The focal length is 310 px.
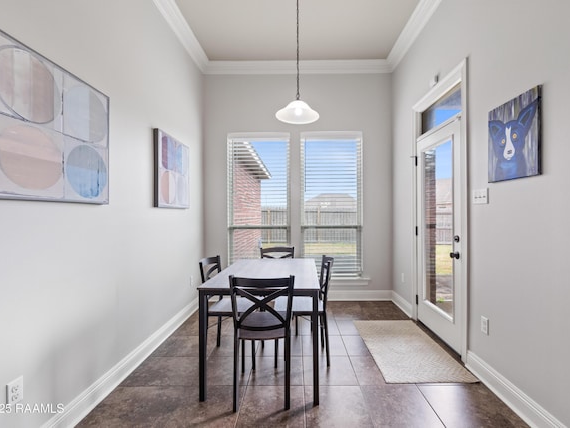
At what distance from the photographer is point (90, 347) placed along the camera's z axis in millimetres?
2074

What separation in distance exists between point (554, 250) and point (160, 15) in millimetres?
3759

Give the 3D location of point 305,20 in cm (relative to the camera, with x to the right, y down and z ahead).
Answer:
(22, -212, 343)

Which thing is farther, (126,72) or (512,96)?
(126,72)

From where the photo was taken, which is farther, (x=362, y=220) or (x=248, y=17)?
(x=362, y=220)

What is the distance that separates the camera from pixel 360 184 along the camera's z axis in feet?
14.7

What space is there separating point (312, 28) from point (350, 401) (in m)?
3.70

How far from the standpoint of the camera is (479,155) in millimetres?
2342

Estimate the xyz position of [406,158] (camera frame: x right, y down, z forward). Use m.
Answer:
(1.52, -0.69, 3.87)

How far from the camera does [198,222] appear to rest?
4.27 metres

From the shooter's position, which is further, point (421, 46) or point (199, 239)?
point (199, 239)

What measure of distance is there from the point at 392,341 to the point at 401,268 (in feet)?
4.24

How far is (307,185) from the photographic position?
453 cm

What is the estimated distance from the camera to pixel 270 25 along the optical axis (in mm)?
3545

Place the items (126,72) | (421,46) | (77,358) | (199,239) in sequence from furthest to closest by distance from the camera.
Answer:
(199,239)
(421,46)
(126,72)
(77,358)

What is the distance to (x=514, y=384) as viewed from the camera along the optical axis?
6.45 feet

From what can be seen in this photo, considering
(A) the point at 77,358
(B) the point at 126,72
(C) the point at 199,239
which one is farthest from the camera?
(C) the point at 199,239

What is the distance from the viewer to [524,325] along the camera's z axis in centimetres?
187

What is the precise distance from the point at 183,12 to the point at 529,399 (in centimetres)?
441

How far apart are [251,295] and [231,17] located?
304 centimetres

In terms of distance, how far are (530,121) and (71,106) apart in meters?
2.68

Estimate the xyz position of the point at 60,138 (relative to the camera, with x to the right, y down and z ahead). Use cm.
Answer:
(-123, -41, 176)

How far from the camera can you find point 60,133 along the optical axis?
1764 mm
